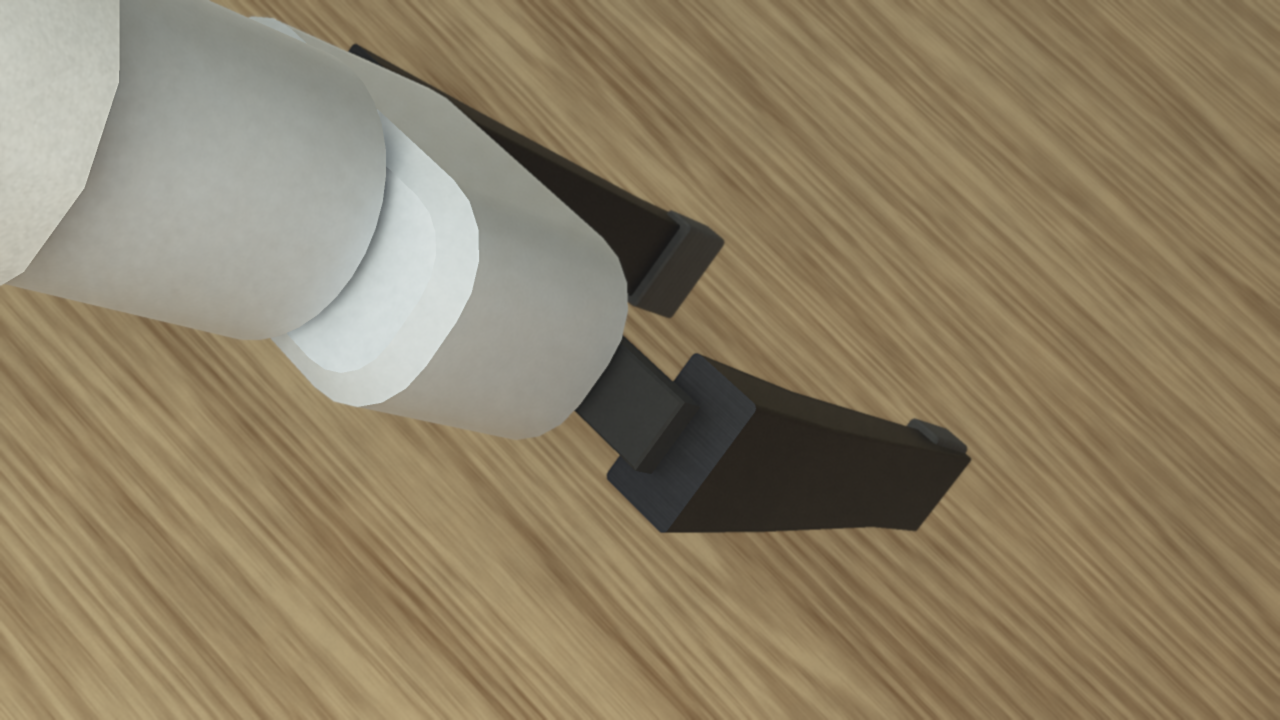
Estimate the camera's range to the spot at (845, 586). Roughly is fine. Roughly 52 cm.
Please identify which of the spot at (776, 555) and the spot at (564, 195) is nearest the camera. Should be the spot at (564, 195).
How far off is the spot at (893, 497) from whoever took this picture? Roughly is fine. Somewhere near 38 cm.
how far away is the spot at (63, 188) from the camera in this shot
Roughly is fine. The camera is 22 cm from the spot at (63, 188).
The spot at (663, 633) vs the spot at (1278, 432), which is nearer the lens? The spot at (663, 633) is in front.
